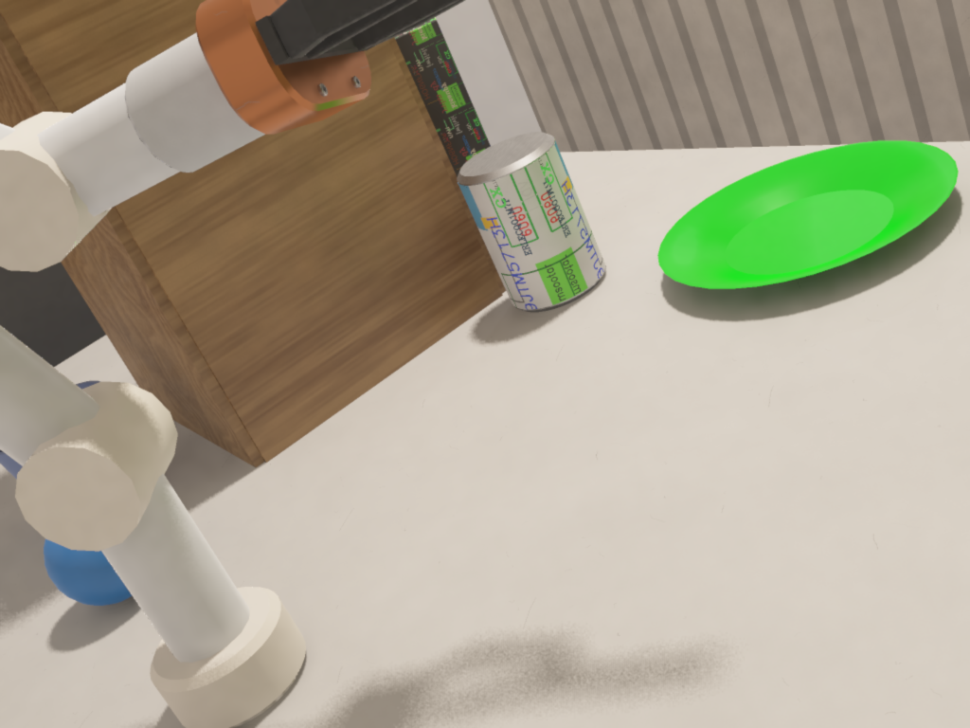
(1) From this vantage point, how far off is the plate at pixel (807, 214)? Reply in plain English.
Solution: In this image, the depth of the plate at pixel (807, 214) is roughly 775 millimetres.
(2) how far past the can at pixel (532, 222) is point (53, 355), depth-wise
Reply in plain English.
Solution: Subtracting the depth of the can at pixel (532, 222) from that of point (53, 355) gives 528 millimetres.
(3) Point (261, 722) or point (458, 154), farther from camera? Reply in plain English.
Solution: Of point (261, 722) and point (458, 154), the one with the larger depth is point (458, 154).
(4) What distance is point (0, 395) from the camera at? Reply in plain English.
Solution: The z-distance from the camera to point (0, 395) is 488 millimetres.
